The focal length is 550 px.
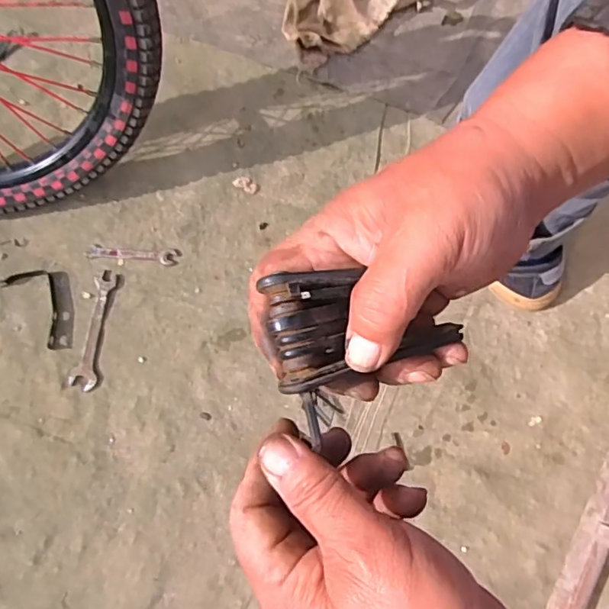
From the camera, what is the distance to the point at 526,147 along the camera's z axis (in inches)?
8.72

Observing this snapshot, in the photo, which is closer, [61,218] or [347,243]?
[347,243]

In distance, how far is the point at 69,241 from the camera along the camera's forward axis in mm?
716

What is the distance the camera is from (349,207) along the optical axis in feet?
0.741

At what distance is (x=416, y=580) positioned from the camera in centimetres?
19.0

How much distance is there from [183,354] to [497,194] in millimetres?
532

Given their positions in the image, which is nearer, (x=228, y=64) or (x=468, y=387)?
(x=468, y=387)

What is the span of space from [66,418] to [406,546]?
559 millimetres

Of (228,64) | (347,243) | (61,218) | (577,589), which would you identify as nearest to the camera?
(347,243)

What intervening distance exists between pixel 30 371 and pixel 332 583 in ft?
1.887

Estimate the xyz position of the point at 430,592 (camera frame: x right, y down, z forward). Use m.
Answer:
(0.043, 0.099, 0.189)

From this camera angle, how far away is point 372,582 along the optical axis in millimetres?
191

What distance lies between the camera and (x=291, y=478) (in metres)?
0.222

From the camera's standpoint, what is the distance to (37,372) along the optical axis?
66.2 cm

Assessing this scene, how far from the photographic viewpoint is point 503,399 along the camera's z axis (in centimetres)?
68.1

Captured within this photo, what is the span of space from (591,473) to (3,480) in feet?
2.237

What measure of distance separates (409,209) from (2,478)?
0.616 metres

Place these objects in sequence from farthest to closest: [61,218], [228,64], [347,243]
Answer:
1. [228,64]
2. [61,218]
3. [347,243]

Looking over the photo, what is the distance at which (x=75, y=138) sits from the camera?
2.145 feet

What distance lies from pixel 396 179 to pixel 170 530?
0.539 m

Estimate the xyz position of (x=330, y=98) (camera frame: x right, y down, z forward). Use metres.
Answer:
(0.038, -0.295, 0.791)

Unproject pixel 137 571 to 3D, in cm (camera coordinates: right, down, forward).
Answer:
(-18.2, 29.1, 60.1)
